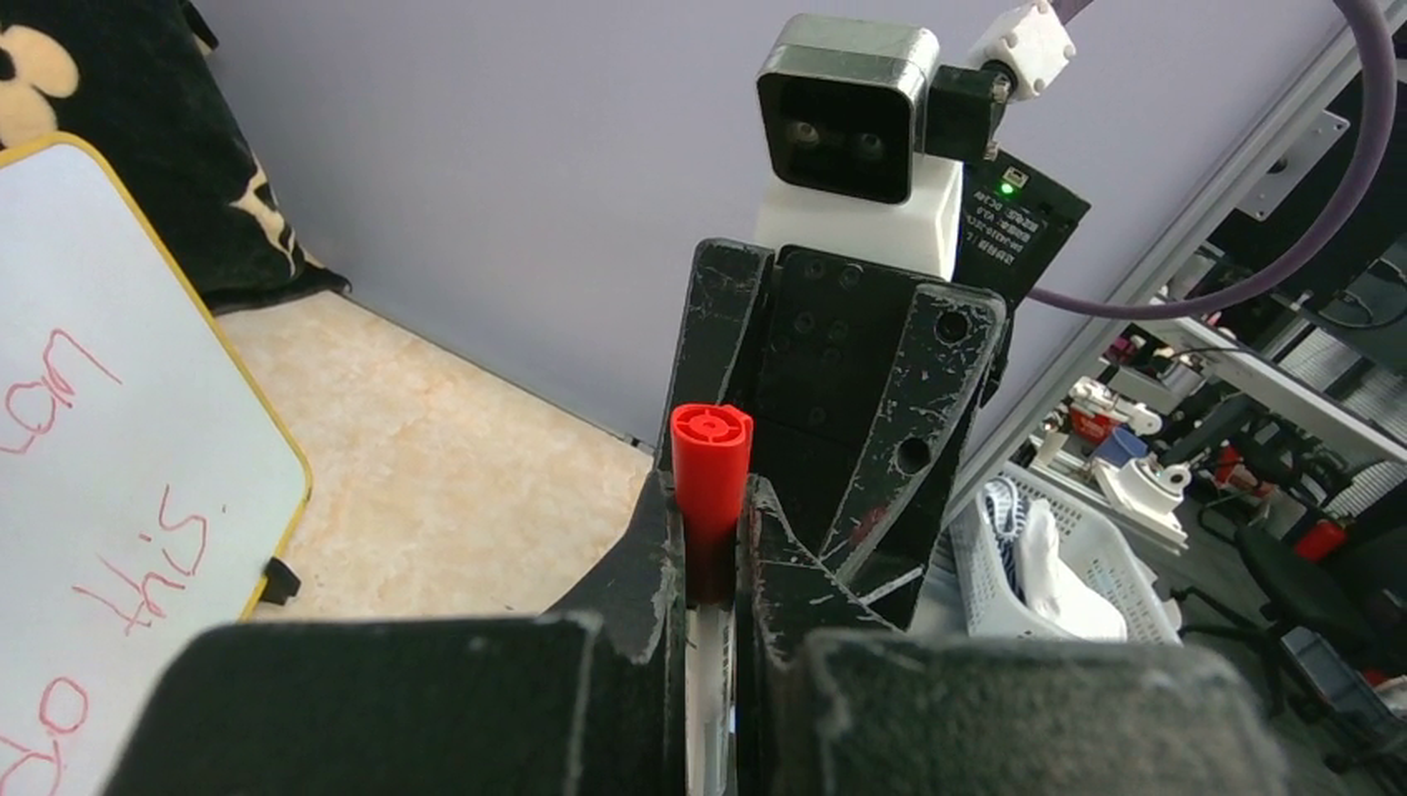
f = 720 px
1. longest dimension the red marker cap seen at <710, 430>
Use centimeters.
Looks like 3.4 centimetres.
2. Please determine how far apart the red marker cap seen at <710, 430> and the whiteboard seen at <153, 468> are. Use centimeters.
They're about 43.7 centimetres apart.
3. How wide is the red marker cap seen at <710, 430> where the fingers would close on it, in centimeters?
That'd be about 1.0 centimetres.
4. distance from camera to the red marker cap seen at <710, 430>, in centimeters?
11.3 centimetres.
